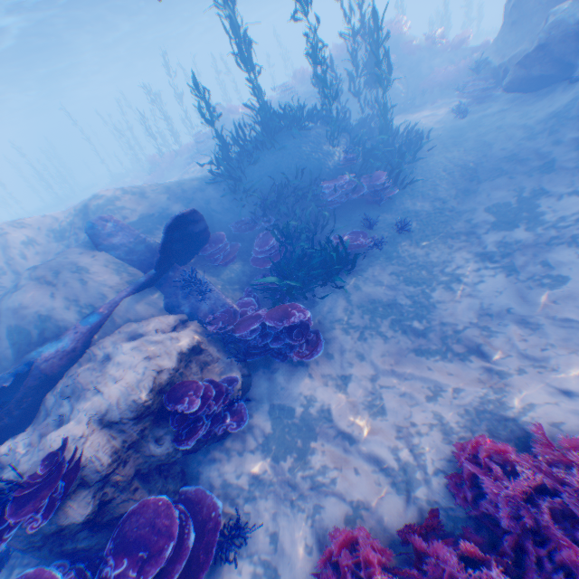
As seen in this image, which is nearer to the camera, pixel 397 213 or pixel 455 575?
pixel 455 575

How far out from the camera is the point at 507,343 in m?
5.75

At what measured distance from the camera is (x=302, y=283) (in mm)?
8062

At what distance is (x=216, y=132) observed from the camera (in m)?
10.8

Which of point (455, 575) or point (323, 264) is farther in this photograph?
point (323, 264)

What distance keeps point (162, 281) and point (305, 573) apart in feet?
21.6

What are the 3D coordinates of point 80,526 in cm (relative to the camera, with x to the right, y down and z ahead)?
(-299, 340, 415)

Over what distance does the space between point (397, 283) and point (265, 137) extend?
695 cm

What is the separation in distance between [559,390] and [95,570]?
7.81 meters

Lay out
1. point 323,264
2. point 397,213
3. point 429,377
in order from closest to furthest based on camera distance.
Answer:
point 429,377 < point 323,264 < point 397,213

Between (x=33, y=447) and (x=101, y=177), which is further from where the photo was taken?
(x=101, y=177)

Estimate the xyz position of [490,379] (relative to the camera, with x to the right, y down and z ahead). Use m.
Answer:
(3.71, 1.66, 5.34)

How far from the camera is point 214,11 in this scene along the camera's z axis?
36.9 meters

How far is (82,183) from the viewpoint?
56938 mm

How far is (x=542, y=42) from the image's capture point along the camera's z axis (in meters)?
8.69

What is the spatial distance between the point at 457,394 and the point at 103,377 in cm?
654

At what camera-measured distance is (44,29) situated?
23.5m

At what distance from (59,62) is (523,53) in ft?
145

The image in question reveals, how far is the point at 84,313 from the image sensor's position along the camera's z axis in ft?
21.9

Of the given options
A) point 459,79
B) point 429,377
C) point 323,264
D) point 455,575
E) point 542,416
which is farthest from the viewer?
point 459,79

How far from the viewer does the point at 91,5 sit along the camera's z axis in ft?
74.9

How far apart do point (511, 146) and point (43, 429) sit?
13188 millimetres

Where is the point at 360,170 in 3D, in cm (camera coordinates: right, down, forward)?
(258, -431, 1050)
